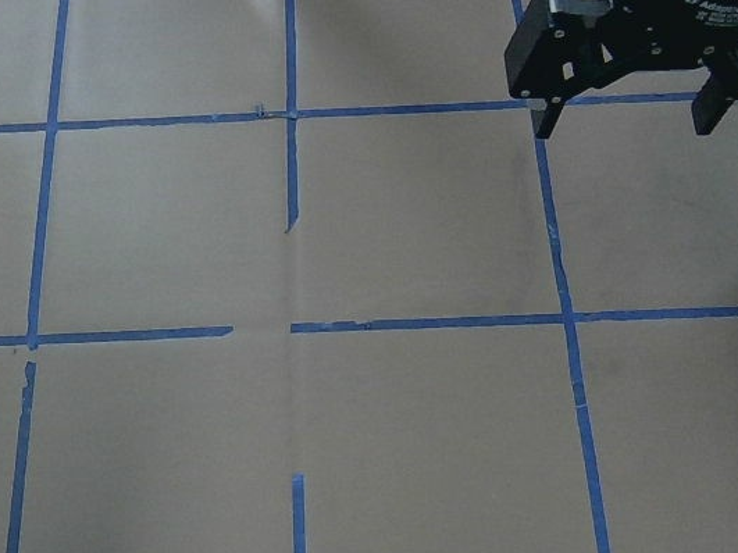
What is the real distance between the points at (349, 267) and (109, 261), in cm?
22.8
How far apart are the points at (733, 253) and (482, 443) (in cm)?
30.4
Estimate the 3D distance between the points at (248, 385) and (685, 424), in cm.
37.8
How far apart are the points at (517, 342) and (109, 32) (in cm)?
54.4
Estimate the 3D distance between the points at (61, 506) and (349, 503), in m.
0.245
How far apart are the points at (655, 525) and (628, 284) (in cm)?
22.2
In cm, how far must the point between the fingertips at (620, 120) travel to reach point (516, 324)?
32.9
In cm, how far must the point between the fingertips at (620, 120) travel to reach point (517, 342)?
33.1
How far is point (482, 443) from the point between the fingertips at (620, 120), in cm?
34.5
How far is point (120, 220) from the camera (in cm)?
94.3
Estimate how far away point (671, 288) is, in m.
0.878
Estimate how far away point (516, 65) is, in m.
0.514
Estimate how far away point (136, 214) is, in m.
0.945
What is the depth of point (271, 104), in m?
0.989
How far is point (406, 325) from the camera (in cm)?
87.5
